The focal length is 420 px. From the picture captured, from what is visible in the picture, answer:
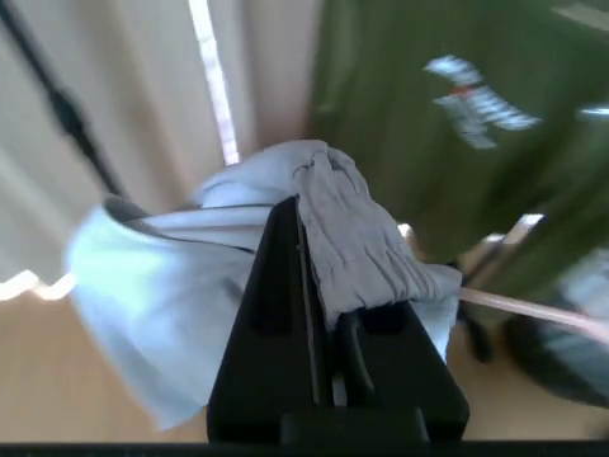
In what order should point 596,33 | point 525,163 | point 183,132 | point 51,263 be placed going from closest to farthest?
point 596,33 < point 525,163 < point 183,132 < point 51,263

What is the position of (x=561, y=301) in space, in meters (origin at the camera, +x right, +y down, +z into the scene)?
(0.544, 0.155, 0.903)

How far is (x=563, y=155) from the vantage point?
1.743 feet

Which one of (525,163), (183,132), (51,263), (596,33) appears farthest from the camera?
(51,263)

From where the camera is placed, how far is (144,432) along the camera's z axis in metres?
1.070

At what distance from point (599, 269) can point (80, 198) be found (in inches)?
43.28

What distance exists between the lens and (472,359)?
3.841ft

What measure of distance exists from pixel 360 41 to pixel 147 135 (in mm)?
441

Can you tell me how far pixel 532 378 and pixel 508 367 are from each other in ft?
0.206

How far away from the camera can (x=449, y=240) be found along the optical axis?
0.829 m

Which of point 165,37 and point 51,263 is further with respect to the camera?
point 51,263

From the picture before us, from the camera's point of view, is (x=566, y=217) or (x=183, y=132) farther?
(x=183, y=132)

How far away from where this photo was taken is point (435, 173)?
0.739 m

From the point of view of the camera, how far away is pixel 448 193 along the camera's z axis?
2.471 ft

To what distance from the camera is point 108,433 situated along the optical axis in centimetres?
107.3

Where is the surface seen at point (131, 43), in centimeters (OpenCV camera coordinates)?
(-26.8, -28.6, 62.1)

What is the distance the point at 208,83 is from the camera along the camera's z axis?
71.0 centimetres

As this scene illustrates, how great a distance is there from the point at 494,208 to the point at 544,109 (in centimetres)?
19.4

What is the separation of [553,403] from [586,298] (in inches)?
16.57

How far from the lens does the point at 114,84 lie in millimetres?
667

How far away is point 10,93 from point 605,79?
2.822ft

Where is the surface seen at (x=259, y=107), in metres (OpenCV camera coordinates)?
(-0.083, -0.220, 0.748)

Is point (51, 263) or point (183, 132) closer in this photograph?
point (183, 132)
